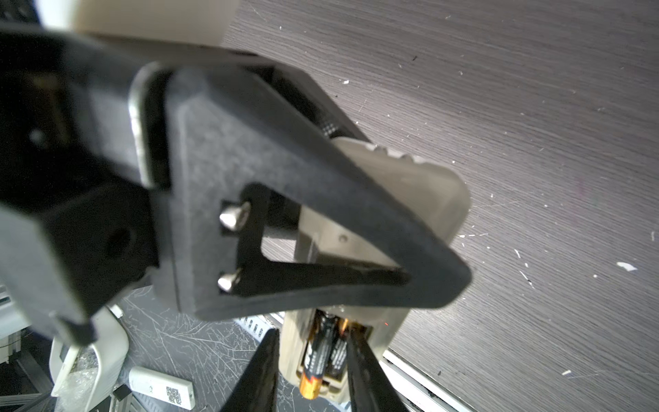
To aim the TCP right at the batteries at (321, 353), is that up or down in the image? Answer: Down
Estimate how far the batteries at (321, 353) sits to the left or right of the gripper tips. Answer in cm. Answer: 0.4 centimetres right
